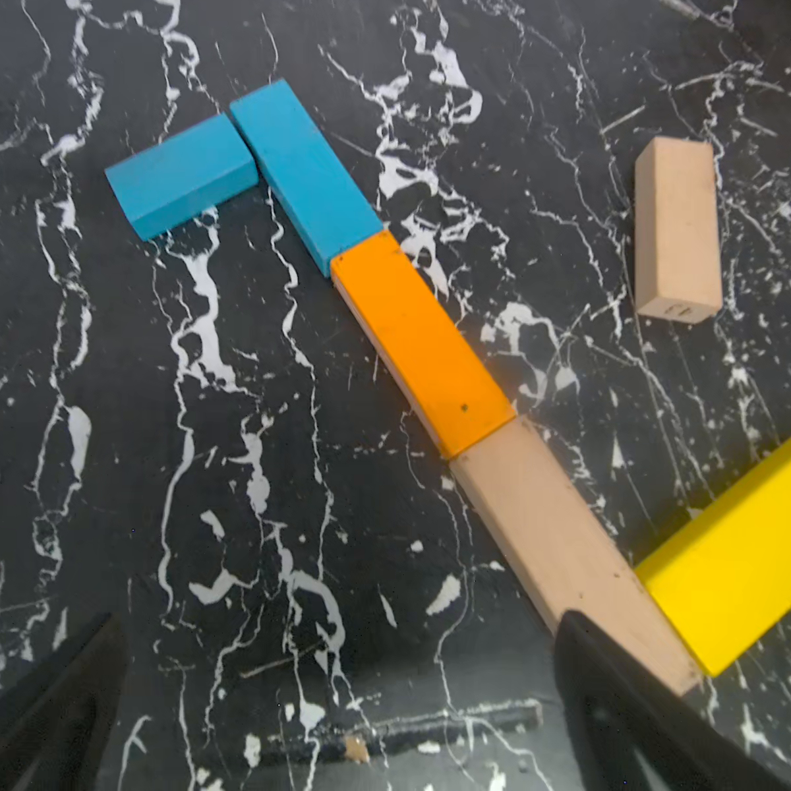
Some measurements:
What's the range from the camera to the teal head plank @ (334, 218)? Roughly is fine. 7 inches
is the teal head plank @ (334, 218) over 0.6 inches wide yes
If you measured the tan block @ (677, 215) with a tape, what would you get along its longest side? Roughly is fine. 3 inches
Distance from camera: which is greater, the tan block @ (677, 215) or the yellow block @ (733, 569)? the tan block
